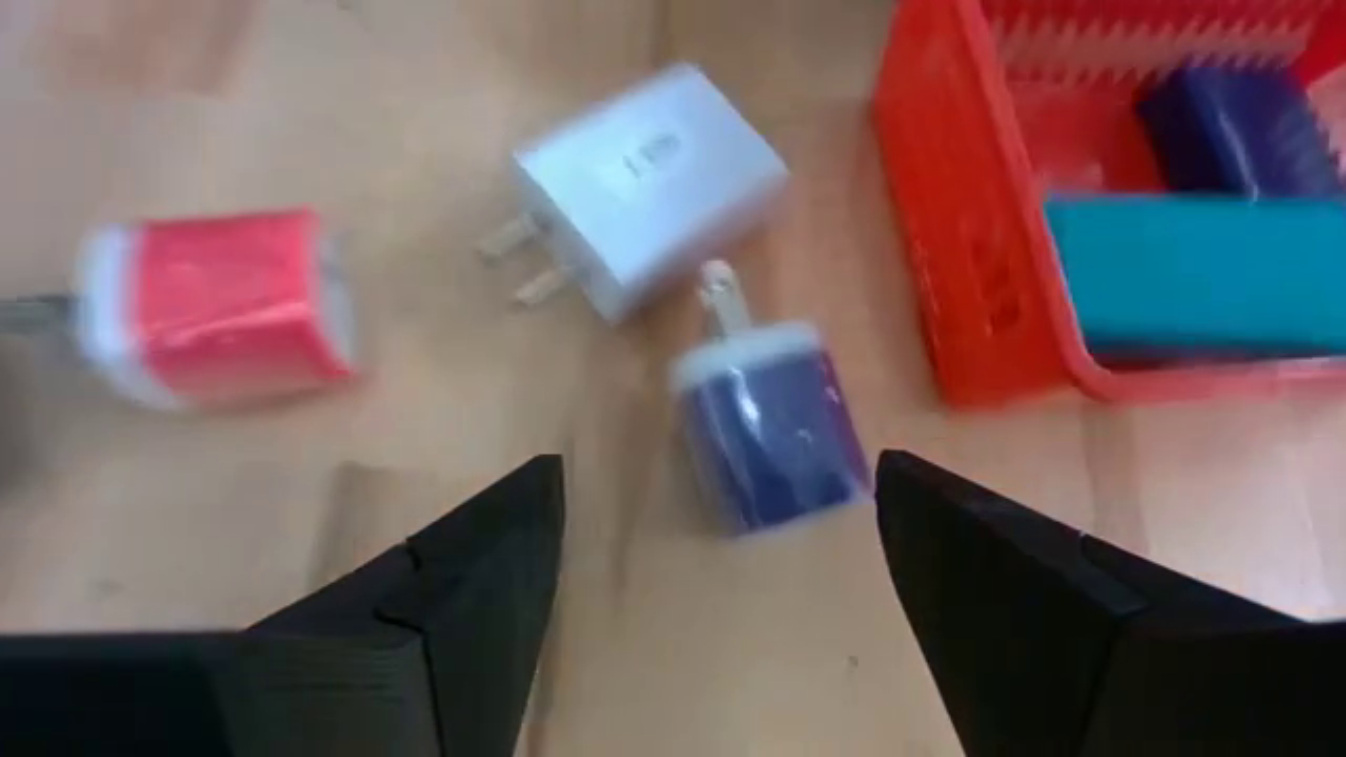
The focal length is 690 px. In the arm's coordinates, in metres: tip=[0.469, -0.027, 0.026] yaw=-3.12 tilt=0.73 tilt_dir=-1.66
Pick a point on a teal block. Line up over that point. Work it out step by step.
Teal block: at (1218, 268)
Where the gripper would land: (721, 504)
Offset right in the image: about 0.107 m
Offset up in the image: about 0.051 m
Image right, in the arm's axes = (cos(yaw), sin(yaw)) = (cos(-3.12), sin(-3.12)) = (-1.000, -0.022)
Image up, in the arm's axes = (-sin(yaw), cos(yaw)) = (0.022, -1.000)
Move = offset right * image right + offset up * image up = 0.107 * (-1.000, -0.022) + 0.051 * (0.022, -1.000) = (-0.106, -0.053) m
Goal = tip + move = (0.469, -0.027) + (-0.106, -0.053) = (0.363, -0.080) m
Length of the move = sqrt((-0.106)^2 + (-0.053)^2) = 0.119 m
Lined up before moving (within 0.02 m)? 0.119 >= 0.02, so no
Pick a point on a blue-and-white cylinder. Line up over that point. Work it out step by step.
Blue-and-white cylinder: at (768, 430)
Where the gripper would land: (721, 504)
Offset right in the image: about 0.007 m
Offset up in the image: about 0.012 m
Image right, in the arm's axes = (cos(yaw), sin(yaw)) = (cos(-3.12), sin(-3.12)) = (-1.000, -0.022)
Image up, in the arm's axes = (-sin(yaw), cos(yaw)) = (0.022, -1.000)
Move = offset right * image right + offset up * image up = 0.007 * (-1.000, -0.022) + 0.012 * (0.022, -1.000) = (-0.007, -0.012) m
Goal = tip + move = (0.469, -0.027) + (-0.007, -0.012) = (0.462, -0.039) m
Length of the move = sqrt((-0.007)^2 + (-0.012)^2) = 0.014 m
Lined up before moving (within 0.02 m)? 0.014 < 0.02, so yes
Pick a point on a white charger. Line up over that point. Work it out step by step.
White charger: at (640, 188)
Where the gripper would land: (721, 504)
Offset right in the image: about -0.016 m
Offset up in the image: about 0.062 m
Image right, in the arm's axes = (cos(yaw), sin(yaw)) = (cos(-3.12), sin(-3.12)) = (-1.000, -0.022)
Image up, in the arm's axes = (-sin(yaw), cos(yaw)) = (0.022, -1.000)
Move = offset right * image right + offset up * image up = -0.016 * (-1.000, -0.022) + 0.062 * (0.022, -1.000) = (0.017, -0.062) m
Goal = tip + move = (0.469, -0.027) + (0.017, -0.062) = (0.486, -0.089) m
Length of the move = sqrt(0.017^2 + (-0.062)^2) = 0.064 m
Lined up before moving (within 0.02 m)? 0.064 >= 0.02, so no
